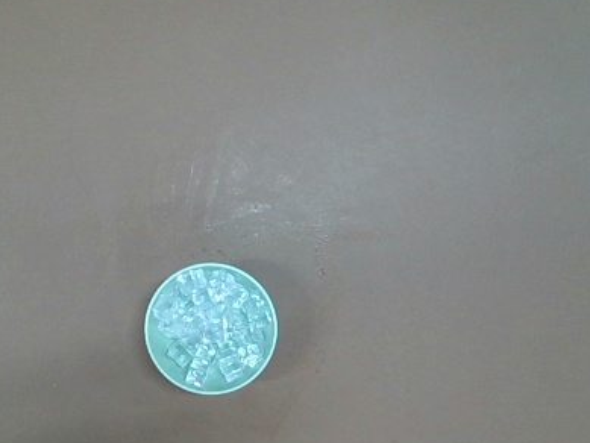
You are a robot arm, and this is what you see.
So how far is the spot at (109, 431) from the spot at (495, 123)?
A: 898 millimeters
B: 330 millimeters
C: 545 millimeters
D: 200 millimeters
C

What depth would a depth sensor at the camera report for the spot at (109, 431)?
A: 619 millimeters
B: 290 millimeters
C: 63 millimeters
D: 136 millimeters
A

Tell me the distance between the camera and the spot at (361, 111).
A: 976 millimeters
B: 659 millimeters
B

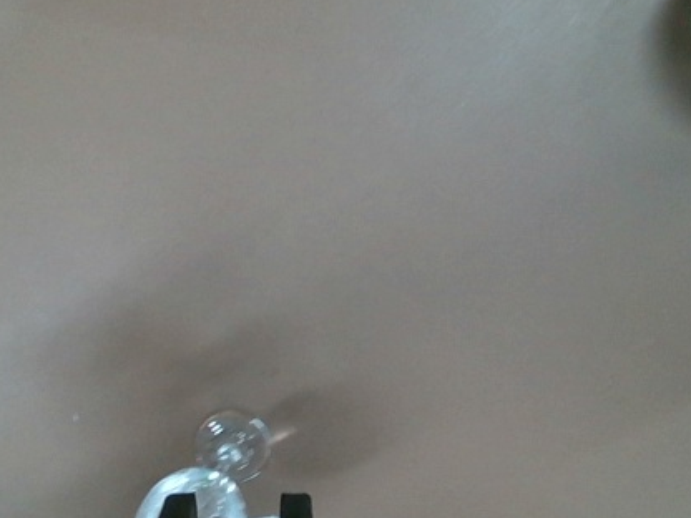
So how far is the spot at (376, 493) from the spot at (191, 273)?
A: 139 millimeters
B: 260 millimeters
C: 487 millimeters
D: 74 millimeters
B

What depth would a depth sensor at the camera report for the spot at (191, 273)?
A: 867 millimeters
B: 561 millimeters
B

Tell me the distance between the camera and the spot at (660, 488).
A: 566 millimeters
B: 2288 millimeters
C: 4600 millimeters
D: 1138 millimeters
A

